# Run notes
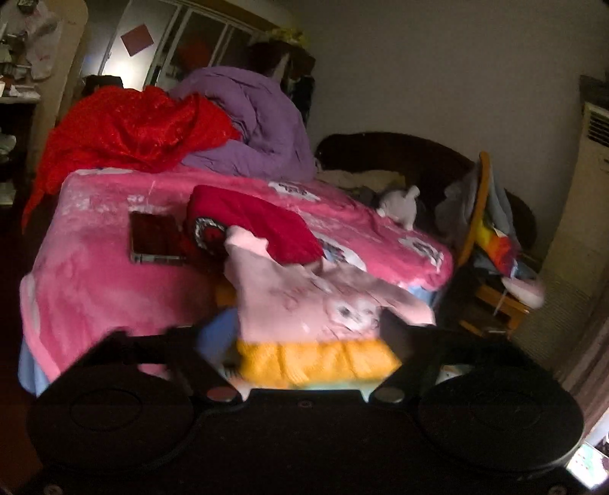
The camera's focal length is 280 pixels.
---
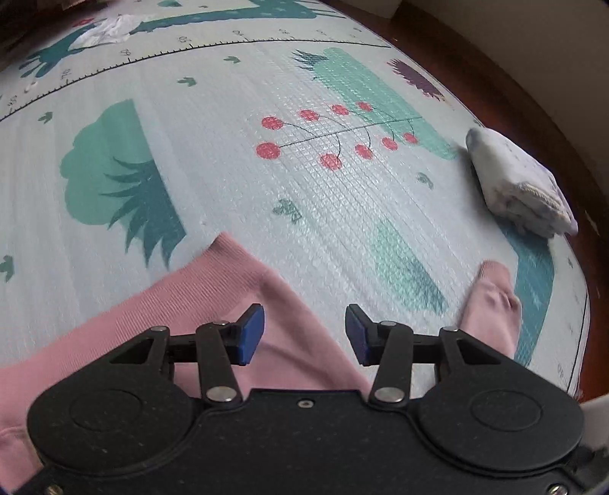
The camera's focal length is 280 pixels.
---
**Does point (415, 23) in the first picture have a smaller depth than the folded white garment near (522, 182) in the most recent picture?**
Nope

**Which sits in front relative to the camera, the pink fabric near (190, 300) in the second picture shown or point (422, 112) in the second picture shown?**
The pink fabric near (190, 300) in the second picture shown

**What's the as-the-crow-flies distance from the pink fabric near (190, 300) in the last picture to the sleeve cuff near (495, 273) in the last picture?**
Approximately 32.5 cm

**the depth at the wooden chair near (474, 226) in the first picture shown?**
Approximately 106.6 cm

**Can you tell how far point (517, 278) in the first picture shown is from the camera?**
Approximately 91.5 cm

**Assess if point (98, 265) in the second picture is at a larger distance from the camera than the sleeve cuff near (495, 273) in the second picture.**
Nope

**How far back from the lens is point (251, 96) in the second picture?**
Approximately 30.4 cm

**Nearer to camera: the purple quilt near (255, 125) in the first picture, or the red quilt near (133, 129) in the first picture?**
The red quilt

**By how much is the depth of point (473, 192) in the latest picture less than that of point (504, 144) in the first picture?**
116.0 cm

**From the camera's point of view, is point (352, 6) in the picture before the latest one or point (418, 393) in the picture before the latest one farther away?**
Point (352, 6) in the picture before the latest one

